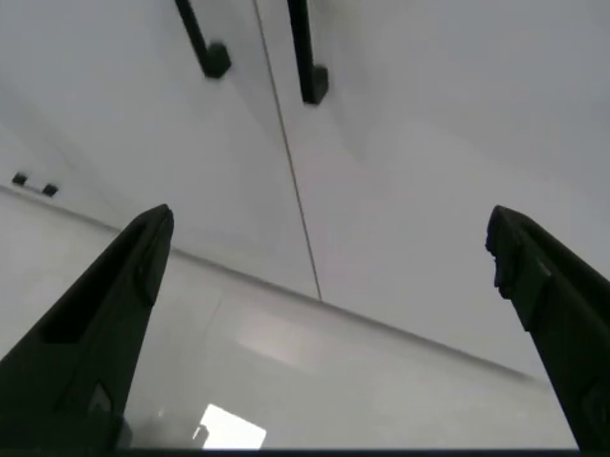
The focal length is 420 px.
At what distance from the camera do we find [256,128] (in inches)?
14.14

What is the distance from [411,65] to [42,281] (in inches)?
36.69

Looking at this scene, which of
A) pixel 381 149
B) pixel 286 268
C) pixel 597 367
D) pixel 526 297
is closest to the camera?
pixel 597 367

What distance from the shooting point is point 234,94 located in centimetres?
33.1

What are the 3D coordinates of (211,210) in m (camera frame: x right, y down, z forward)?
(-0.127, -0.025, 0.563)

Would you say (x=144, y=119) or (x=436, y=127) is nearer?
(x=436, y=127)

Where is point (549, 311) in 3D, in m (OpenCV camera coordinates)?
(0.055, 0.019, 0.093)

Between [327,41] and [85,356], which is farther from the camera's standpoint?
[327,41]

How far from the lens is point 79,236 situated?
0.94 metres

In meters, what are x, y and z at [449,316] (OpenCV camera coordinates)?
(0.187, 0.115, 0.537)

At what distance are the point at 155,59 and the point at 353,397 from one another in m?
0.59

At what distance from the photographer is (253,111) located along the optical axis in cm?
33.9

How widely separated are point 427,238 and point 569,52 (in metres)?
0.22

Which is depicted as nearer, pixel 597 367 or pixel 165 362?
pixel 597 367

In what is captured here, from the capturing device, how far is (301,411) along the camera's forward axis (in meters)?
0.70

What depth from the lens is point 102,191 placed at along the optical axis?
70.0 cm

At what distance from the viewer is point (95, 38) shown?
1.128 ft

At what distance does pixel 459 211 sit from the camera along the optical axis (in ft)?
1.10

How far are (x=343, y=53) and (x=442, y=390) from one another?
608 millimetres

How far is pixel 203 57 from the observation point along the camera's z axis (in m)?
0.28

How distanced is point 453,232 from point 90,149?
0.48 m

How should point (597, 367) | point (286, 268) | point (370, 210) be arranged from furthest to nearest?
point (286, 268) > point (370, 210) > point (597, 367)

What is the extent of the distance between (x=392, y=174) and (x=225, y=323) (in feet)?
1.82
